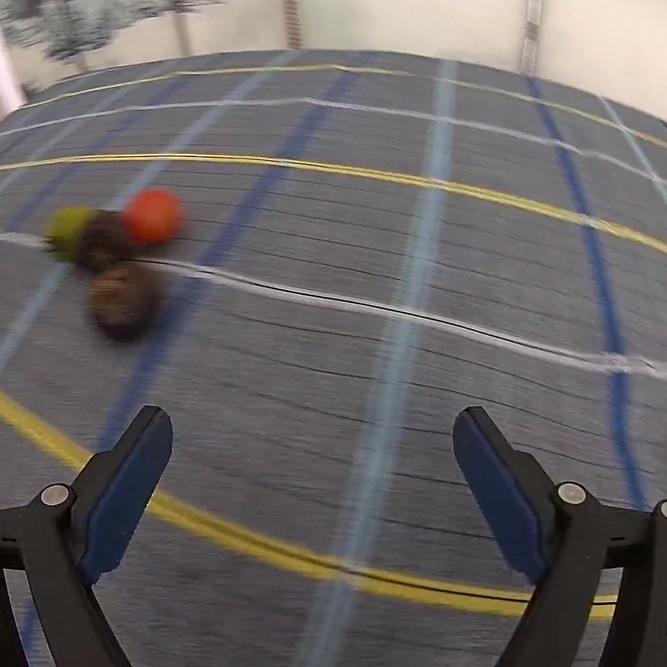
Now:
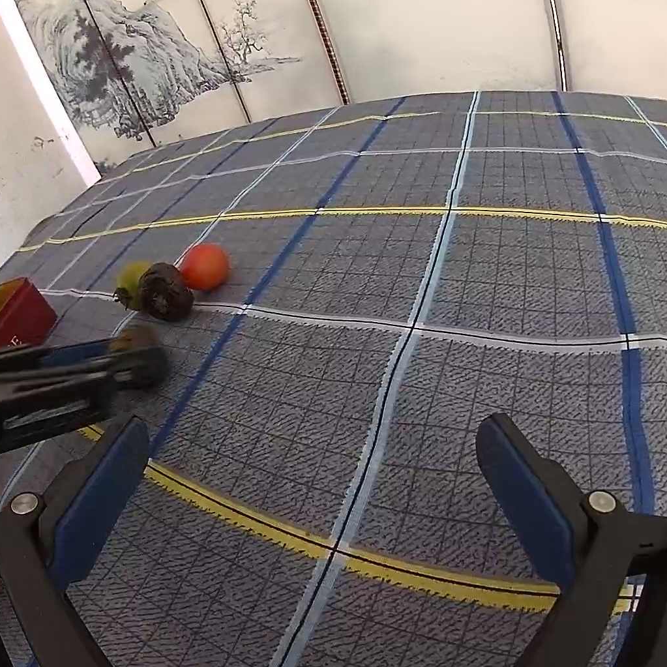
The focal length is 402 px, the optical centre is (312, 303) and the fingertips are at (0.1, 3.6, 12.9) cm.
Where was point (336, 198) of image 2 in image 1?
[303, 150]
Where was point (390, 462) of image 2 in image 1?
[396, 471]
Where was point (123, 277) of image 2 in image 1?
[56, 223]
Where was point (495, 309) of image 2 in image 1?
[491, 303]
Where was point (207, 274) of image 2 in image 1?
[157, 226]
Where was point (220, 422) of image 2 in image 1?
[188, 416]
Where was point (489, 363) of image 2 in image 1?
[491, 364]
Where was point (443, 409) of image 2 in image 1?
[447, 413]
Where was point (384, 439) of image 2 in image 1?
[387, 444]
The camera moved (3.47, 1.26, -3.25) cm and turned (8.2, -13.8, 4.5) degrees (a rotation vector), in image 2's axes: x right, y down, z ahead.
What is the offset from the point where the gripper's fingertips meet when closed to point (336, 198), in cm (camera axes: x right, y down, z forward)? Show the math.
Same point in image 1: (303, 150)
Lens distortion: small
Corrected for the turn = (303, 150) rotated by (-8.2, 13.8, -4.5) degrees = (390, 208)
Disparity in x = 390 - 336 = 54 px
Pixels from centre = 390 - 312 = 78 px
Depth = (focal length * move right - pixels from centre * move ahead) / disparity = (402 * 3.47 - 78 * (-3.25)) / 54 = (1394.94 - (-253.5)) / 54 = 1648.44 / 54 = 30.5 cm
Right of the camera ~ 1.9 cm
Down from the camera ~ -8.1 cm
From the fingertips = (right, down, depth) - fingertips = (1.9, -8.1, 30.5) - (0.1, 3.6, 12.9) = (1.8, -11.7, 17.6) cm
If I closed now, would that point be between the fingertips? no
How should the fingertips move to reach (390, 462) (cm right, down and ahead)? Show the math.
Same point in image 1: (396, 471)
Lens distortion: large, but it has little effect on this depth
Corrected for the turn = (396, 471) rotated by (-8.2, 13.8, -4.5) degrees = (535, 551)
Disparity in x = 535 - 390 = 145 px
Pixels from centre = 535 - 312 = 223 px
Depth = (focal length * move right - pixels from centre * move ahead) / disparity = (402 * 3.47 - 223 * (-3.25)) / 145 = (1394.94 - (-724.75)) / 145 = 2119.69 / 145 = 14.6 cm
Right of the camera ~ 3.0 cm
Down from the camera ~ 6.2 cm
From the fingertips = (right, down, depth) - fingertips = (3.0, 6.2, 14.6) - (0.1, 3.6, 12.9) = (2.9, 2.6, 1.7) cm
If I closed now, would that point be between the fingertips? no
